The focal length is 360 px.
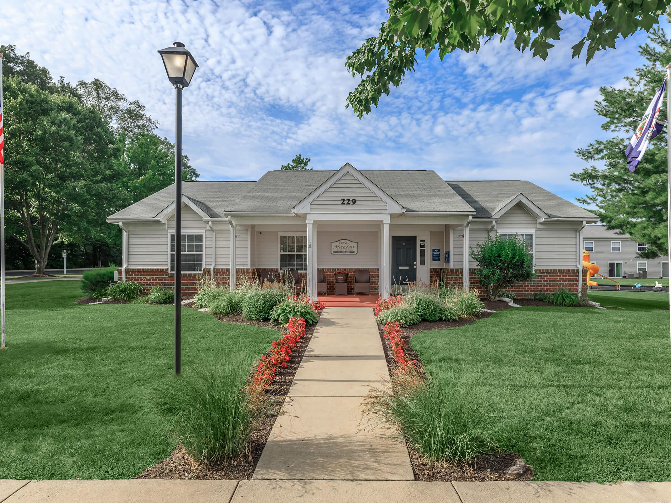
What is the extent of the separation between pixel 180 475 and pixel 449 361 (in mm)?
4378

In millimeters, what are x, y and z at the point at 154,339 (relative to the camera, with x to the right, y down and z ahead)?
(-3779, 1838, 7581)

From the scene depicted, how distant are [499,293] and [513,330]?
207 inches

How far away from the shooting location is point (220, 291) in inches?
456

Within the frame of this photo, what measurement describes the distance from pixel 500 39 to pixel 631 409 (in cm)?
451

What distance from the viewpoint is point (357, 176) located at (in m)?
11.6

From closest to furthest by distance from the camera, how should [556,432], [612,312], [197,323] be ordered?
[556,432] → [197,323] → [612,312]

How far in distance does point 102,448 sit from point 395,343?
14.7 feet

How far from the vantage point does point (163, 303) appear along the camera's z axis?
499 inches

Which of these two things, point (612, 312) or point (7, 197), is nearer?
point (612, 312)

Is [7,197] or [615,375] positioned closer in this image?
[615,375]

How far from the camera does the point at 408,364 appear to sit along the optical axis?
15.8 ft

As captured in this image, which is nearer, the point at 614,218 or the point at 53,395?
the point at 53,395

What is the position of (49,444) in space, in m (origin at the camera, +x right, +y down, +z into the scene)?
(-2.72, 1.84, 3.47)

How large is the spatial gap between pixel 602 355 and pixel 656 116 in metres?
4.87

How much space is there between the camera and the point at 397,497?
2.67m

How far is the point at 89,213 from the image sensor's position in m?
26.6

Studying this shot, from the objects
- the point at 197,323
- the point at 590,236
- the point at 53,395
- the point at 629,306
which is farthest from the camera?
the point at 590,236

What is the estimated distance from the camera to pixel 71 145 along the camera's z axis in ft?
84.8

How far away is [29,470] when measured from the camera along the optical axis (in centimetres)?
305

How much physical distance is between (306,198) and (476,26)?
895 centimetres

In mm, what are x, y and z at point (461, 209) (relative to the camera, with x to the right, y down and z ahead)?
(4370, -1465, 12408)

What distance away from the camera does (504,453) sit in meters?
3.23
